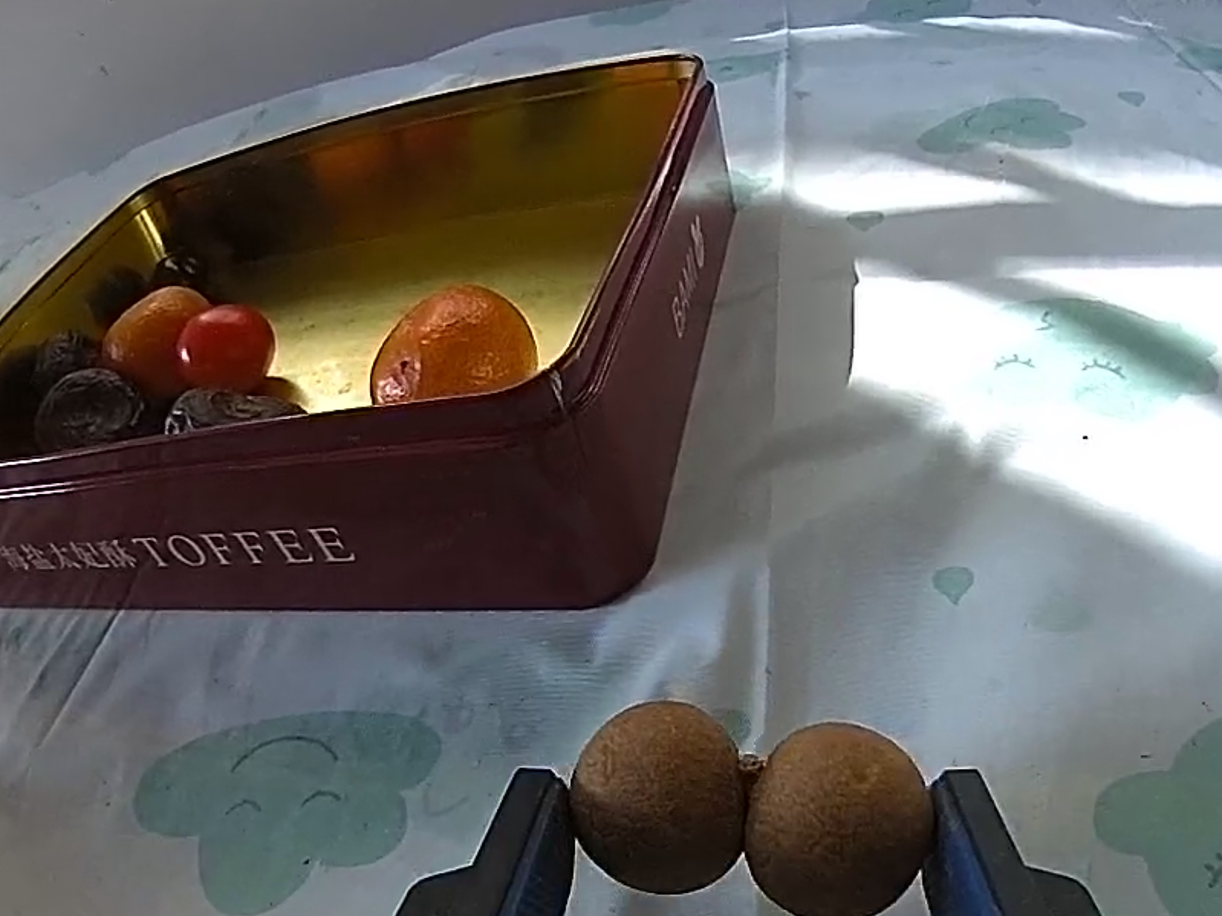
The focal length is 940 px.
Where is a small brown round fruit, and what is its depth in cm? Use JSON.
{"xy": [838, 837], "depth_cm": 10.3}
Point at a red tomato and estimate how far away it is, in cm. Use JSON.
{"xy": [227, 346], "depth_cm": 24.1}
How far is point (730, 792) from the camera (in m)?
0.11
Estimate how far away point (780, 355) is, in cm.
22.3
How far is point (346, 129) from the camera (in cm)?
28.3
